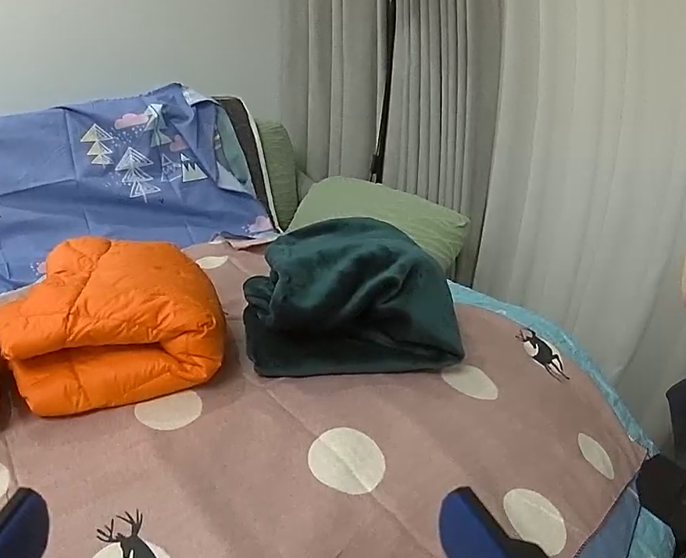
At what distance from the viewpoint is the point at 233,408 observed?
437 mm

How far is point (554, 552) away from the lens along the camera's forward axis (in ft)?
1.060

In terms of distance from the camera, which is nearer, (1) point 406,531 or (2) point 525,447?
(1) point 406,531

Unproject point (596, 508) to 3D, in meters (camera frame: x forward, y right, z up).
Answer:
(0.395, 0.267, -0.209)

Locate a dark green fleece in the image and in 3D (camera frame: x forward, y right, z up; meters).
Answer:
[355, 308], at (0.496, 0.013, -0.030)

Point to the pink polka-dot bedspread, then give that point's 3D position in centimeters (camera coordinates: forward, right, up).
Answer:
(242, 484), at (34.8, -7.6, -16.0)

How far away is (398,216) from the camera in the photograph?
1190 millimetres

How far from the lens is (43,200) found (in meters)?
1.067

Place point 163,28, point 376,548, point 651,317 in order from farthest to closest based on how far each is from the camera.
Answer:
1. point 163,28
2. point 651,317
3. point 376,548

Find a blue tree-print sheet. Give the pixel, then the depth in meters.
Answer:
(8,202), 1.004 meters

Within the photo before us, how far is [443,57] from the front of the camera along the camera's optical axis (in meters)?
1.230

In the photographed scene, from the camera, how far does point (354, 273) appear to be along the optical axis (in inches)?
19.75

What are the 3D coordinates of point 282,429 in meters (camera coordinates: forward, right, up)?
(0.416, -0.053, -0.134)

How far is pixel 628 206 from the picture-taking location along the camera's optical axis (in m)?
0.927

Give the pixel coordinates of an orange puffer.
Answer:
(113, 335)

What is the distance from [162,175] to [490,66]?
0.951 metres

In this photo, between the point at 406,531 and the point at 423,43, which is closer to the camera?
the point at 406,531

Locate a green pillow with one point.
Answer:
(386, 212)

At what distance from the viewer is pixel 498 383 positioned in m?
0.545

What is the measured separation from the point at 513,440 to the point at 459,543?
0.389 m

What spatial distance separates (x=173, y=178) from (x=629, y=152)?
3.870ft

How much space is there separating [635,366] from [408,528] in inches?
33.06
